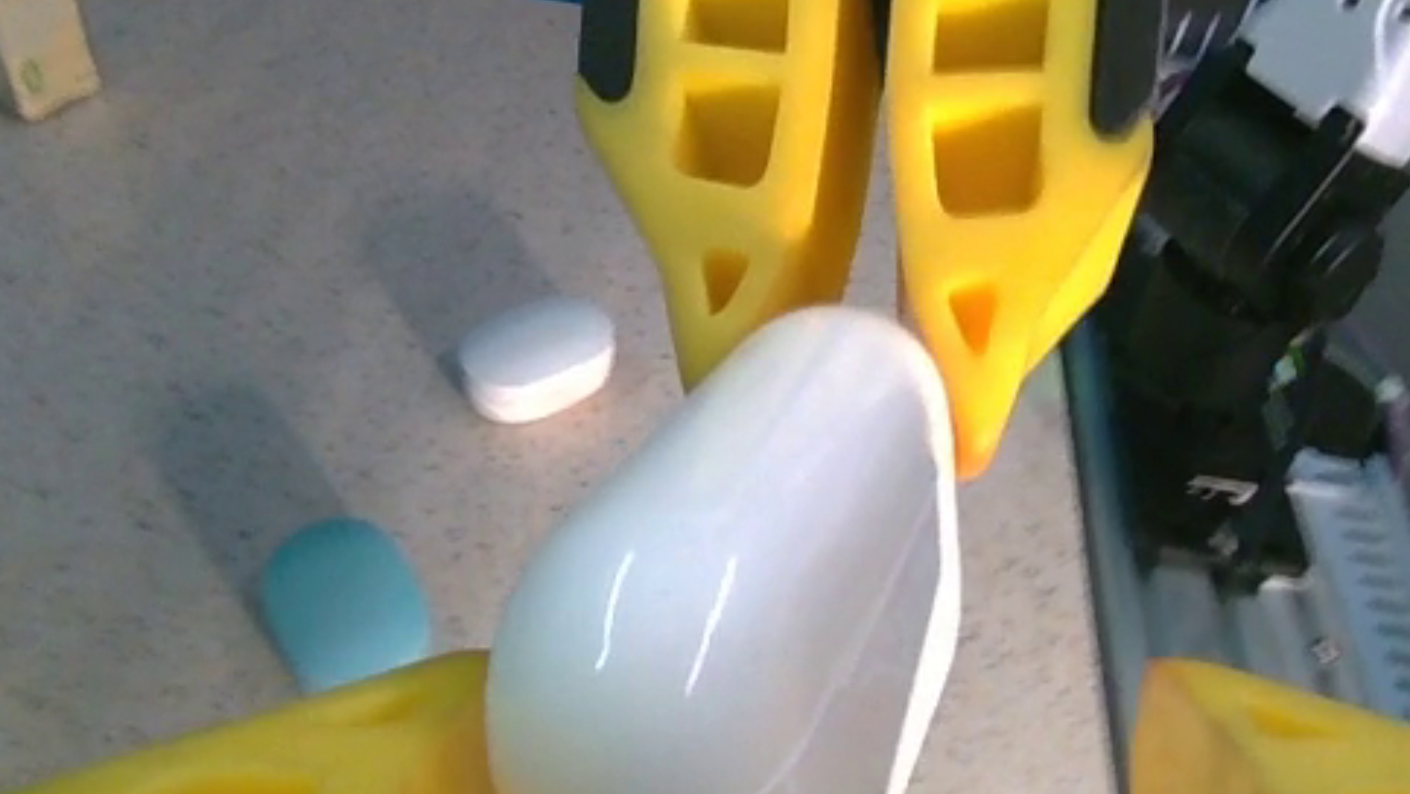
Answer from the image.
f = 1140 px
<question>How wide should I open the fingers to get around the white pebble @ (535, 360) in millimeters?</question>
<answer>The real-world width of the white pebble @ (535, 360) is close to 44 millimetres.</answer>
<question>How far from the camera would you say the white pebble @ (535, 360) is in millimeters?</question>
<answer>From the lens, the white pebble @ (535, 360) is about 417 millimetres away.</answer>
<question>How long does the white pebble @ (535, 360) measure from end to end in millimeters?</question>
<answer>The maximum extent of the white pebble @ (535, 360) is roughly 62 millimetres.</answer>
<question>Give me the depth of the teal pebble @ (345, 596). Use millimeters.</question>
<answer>The teal pebble @ (345, 596) lies at roughly 333 millimetres from the camera.</answer>
